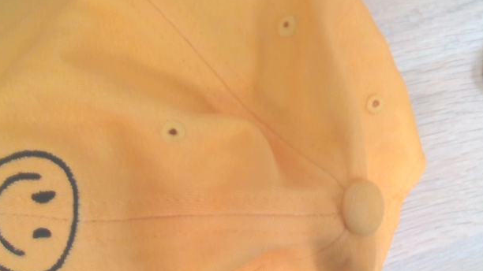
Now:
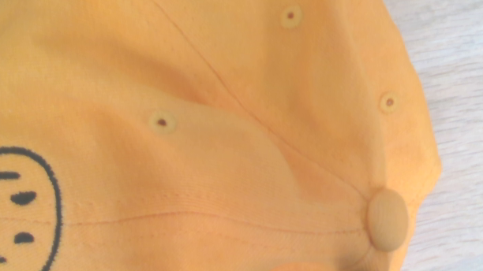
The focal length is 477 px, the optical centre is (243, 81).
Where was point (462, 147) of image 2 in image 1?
[452, 137]
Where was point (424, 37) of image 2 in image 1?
[414, 37]
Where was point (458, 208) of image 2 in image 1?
[451, 193]
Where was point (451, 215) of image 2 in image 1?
[444, 200]
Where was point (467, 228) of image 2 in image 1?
[460, 212]
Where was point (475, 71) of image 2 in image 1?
[461, 66]
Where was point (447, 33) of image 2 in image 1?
[435, 33]
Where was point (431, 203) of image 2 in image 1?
[426, 190]
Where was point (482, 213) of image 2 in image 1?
[473, 198]
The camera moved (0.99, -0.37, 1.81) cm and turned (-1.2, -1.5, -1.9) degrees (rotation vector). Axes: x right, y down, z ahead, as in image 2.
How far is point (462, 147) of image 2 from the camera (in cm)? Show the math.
Match in image 1: (452, 137)
Lens distortion: small
Corrected for the turn = (452, 137) rotated by (1.2, 1.5, 1.9) degrees = (465, 135)
Disparity in y = 135 - 147 = -12 px
Pixels from centre = 135 - 81 = 54 px
Depth = (focal length × move down - pixels from centre × move ahead) / disparity = (477 × (-0.37) - 54 × 1.81) / (-12) = (-176.49 - 97.74) / (-12) = -274.23 / (-12) = 22.9 cm
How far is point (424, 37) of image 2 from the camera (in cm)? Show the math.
Match in image 1: (414, 37)
Lens distortion: small
Corrected for the turn = (414, 37) rotated by (1.2, 1.5, 1.9) degrees = (430, 32)
Disparity in x = 430 - 424 = 6 px, too small to triangulate
Depth ≈ 21.3 cm
